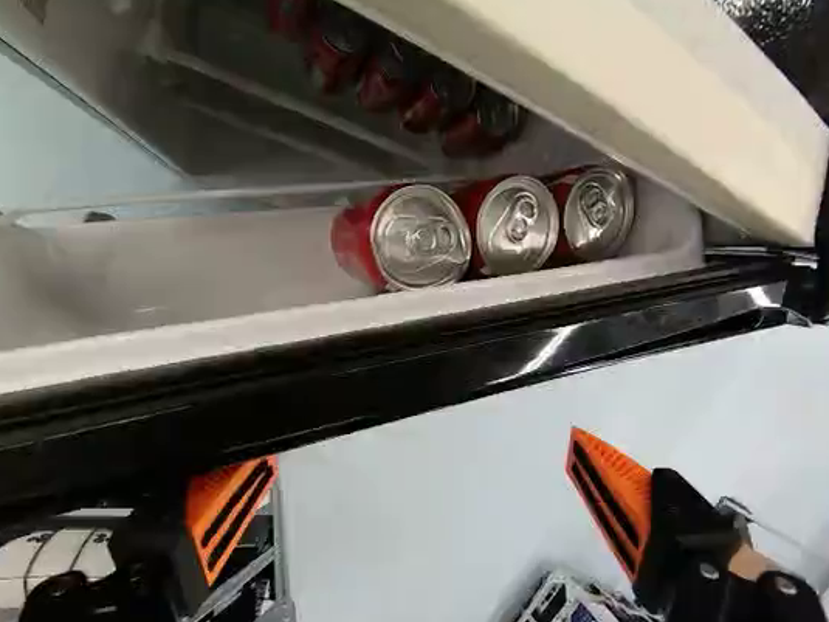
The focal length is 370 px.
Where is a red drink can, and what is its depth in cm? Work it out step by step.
Position in the image: (445, 93)
Edges: (419, 89), (455, 116)
Span in the image = √((455 − 419)² + (116 − 89)²) = 45 px
Actual span ≈ 4.6 cm
Distance from the camera = focal length × actual span ÷ span in the image = 370 × 4.6 ÷ 45 = 37.8 cm
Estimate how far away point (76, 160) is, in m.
0.640
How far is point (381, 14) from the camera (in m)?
0.103
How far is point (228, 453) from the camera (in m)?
0.122
